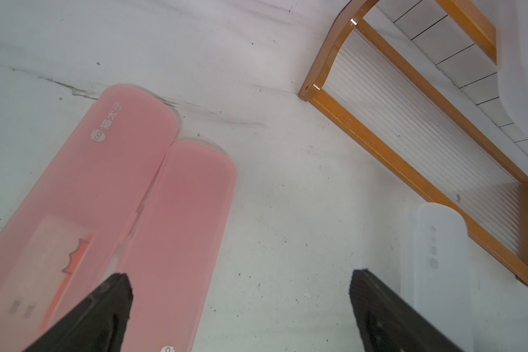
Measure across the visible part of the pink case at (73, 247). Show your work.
Physical span ≈ 7.6 cm
Edge pixels: (18, 208), (104, 269)
Span in pixels = √((104 - 18)² + (269 - 208)²) = 105 px
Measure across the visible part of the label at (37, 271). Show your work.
Physical span ≈ 3.7 cm
Edge pixels: (18, 261), (66, 286)
Span in pixels = √((66 - 18)² + (286 - 261)²) = 54 px
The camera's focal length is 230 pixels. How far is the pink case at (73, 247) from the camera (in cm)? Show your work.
Distance from the camera = focal length · physical span / span in pixels = 230 · 7.6 / 105 = 16.6 cm
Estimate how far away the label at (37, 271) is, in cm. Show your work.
Distance from the camera = focal length · physical span / span in pixels = 230 · 3.7 / 54 = 15.8 cm
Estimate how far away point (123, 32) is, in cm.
24.4
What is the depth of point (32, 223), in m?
0.173
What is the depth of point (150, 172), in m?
0.213
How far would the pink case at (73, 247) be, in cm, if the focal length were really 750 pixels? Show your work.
Distance from the camera = focal length · physical span / span in pixels = 750 · 7.6 / 105 = 54.3 cm
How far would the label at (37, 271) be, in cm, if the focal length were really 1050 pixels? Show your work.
Distance from the camera = focal length · physical span / span in pixels = 1050 · 3.7 / 54 = 71.9 cm
